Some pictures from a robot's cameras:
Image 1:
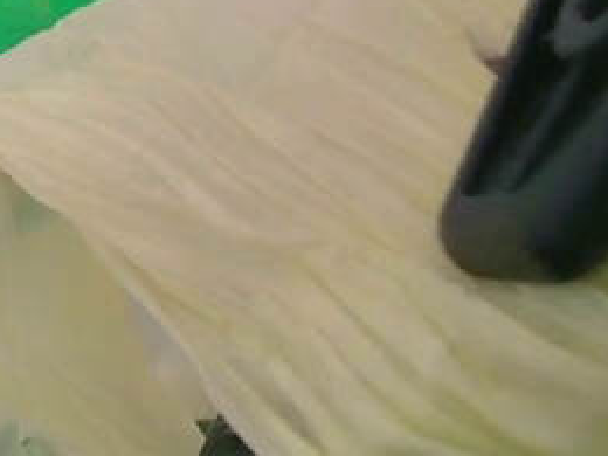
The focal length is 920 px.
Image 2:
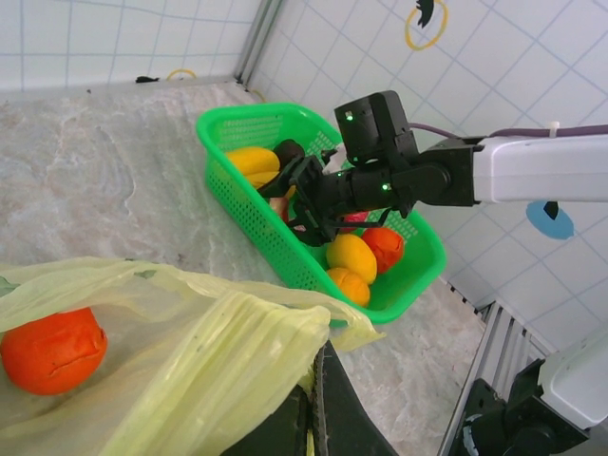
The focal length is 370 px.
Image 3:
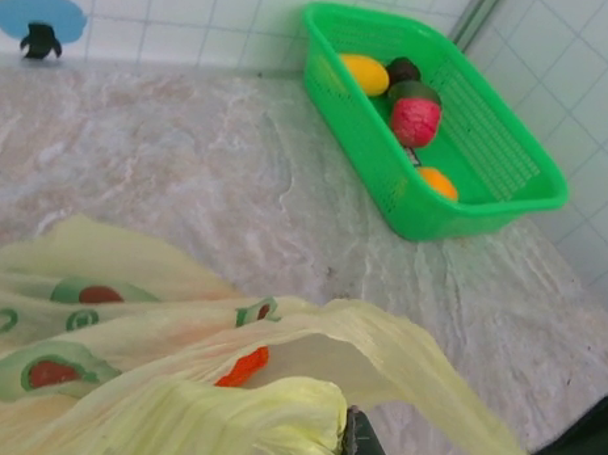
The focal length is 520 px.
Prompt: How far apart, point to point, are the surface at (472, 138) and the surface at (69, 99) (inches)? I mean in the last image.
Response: approx. 20.5 inches

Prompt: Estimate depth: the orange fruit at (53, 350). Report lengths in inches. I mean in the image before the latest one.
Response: approx. 11.1 inches

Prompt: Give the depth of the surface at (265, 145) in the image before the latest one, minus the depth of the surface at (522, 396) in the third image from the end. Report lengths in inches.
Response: 22.1 inches

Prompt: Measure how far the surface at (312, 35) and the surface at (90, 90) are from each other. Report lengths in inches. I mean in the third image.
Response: approx. 10.5 inches

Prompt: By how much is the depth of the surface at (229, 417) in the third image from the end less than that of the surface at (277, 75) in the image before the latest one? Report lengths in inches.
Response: 29.3 inches

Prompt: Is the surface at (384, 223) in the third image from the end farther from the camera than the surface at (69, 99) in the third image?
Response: nope

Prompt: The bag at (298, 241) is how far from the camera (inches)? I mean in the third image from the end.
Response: approx. 3.6 inches

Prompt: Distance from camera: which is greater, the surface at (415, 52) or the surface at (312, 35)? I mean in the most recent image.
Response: the surface at (415, 52)

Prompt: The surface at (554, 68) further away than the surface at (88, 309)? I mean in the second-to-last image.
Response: yep

